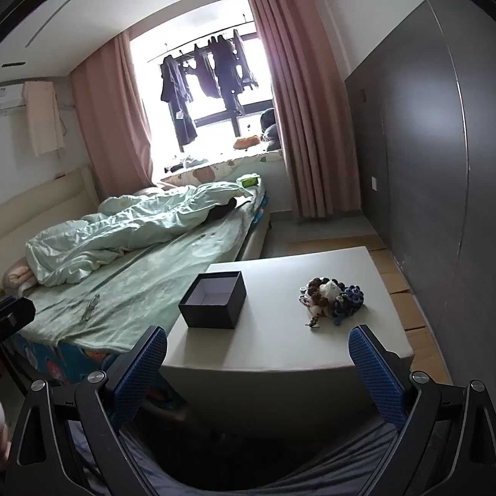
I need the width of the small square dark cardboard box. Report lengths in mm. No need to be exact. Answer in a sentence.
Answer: That'd be about 127 mm.
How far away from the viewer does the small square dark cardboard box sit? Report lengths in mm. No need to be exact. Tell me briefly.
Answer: 519 mm.
